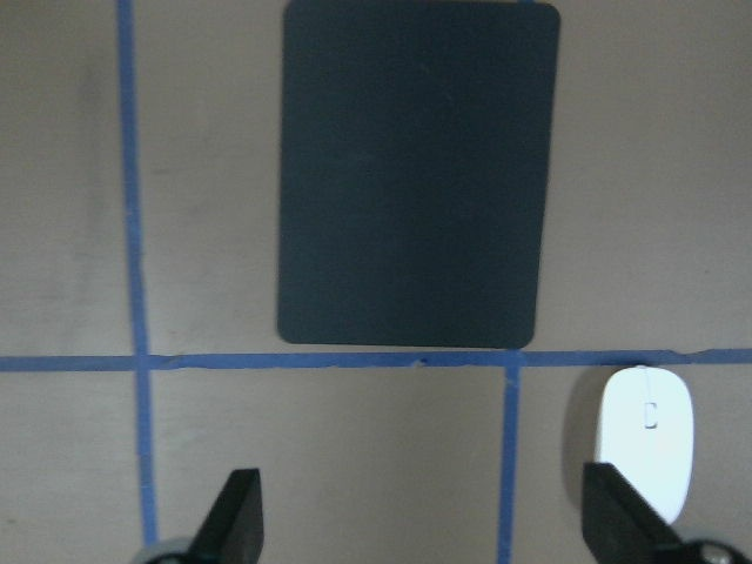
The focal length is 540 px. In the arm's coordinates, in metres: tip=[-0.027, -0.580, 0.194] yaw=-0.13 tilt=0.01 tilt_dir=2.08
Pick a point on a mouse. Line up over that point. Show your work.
Mouse: at (646, 417)
Where the gripper would land: (400, 349)
Gap right in the picture: about 0.152 m
Gap up in the picture: about -0.043 m
Picture right, in the arm's axes = (cos(yaw), sin(yaw)) = (cos(-0.13), sin(-0.13)) = (0.992, -0.130)
Picture up, in the arm's axes = (-sin(yaw), cos(yaw)) = (0.130, 0.992)
Move = gap right * picture right + gap up * picture up = 0.152 * (0.992, -0.130) + (-0.043) * (0.130, 0.992) = (0.145, -0.062) m
New position = tip + move = (-0.027, -0.580) + (0.145, -0.062) = (0.118, -0.642) m
Length of the move = sqrt(0.145^2 + (-0.062)^2) = 0.158 m
Lined up already (within 0.02 m)? 0.158 >= 0.02, so no
